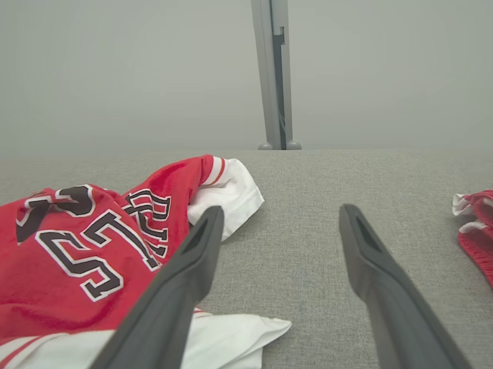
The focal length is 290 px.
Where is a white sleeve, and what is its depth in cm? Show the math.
Pixel: (232, 193)
Edges: (202, 185), (254, 212)
Apparent span = sqrt((254 - 202)^2 + (212 - 185)^2) = 59 px
Physical span: about 5.8 cm
Depth = focal length * physical span / apparent span = 290 * 5.8 / 59 = 28.5 cm
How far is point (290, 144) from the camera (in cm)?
74.7
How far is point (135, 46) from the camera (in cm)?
64.5
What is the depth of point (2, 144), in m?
0.826
